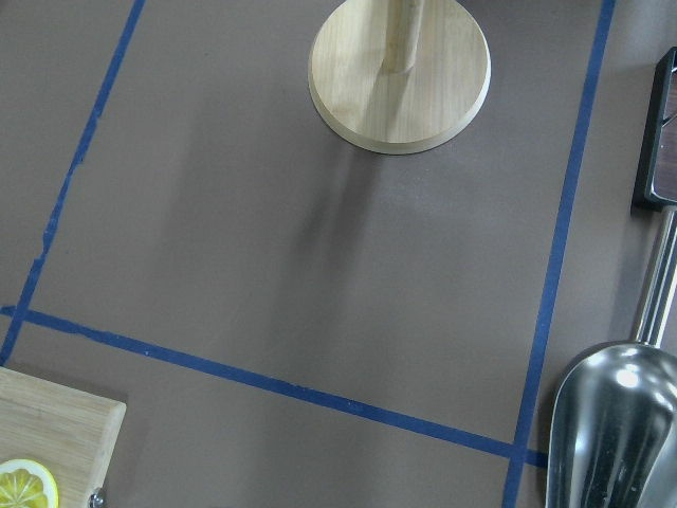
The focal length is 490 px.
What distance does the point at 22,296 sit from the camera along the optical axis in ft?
1.311

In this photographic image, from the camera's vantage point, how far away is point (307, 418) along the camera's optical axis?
0.368m

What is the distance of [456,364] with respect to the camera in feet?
1.208

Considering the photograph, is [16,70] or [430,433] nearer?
[430,433]

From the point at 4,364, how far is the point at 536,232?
1.429 ft

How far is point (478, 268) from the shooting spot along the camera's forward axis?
14.99 inches

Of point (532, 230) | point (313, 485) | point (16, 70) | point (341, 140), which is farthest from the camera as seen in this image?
point (16, 70)

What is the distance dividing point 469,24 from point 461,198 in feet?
0.484

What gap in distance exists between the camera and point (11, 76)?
440mm

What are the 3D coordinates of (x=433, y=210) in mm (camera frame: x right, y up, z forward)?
(75, 34, 392)

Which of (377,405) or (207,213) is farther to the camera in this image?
(207,213)

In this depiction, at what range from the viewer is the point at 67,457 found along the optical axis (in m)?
0.359

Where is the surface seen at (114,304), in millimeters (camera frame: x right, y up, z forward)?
(-181, -42, 394)

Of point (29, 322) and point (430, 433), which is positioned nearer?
point (430, 433)

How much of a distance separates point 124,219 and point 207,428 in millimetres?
183

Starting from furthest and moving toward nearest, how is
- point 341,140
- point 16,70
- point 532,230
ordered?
point 16,70 > point 341,140 > point 532,230

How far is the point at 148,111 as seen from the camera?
424mm

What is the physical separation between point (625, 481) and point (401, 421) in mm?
154

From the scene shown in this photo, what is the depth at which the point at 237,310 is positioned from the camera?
38.7 cm

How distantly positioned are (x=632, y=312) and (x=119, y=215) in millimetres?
413

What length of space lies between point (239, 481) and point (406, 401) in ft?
0.450

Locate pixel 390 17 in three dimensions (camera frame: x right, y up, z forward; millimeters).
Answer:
(37, 169, 352)

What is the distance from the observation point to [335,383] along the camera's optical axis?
1.219ft
